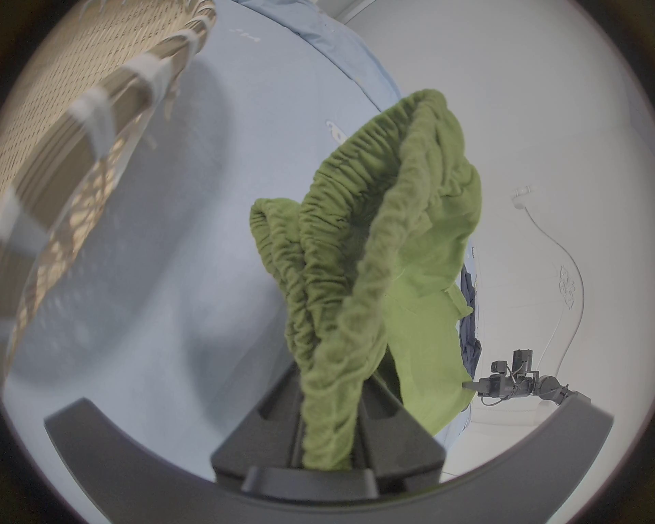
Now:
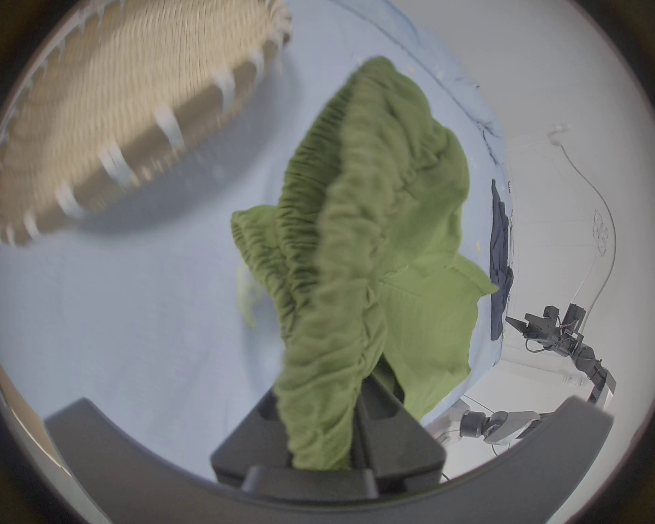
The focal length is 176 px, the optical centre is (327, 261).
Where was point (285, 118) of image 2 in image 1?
[199, 224]
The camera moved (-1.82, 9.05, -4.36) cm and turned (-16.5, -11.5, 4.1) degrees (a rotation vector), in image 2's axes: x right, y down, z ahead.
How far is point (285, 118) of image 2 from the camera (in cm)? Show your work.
Same point in image 1: (199, 224)
Lens distortion: too large to triangulate
Depth: about 13.2 cm
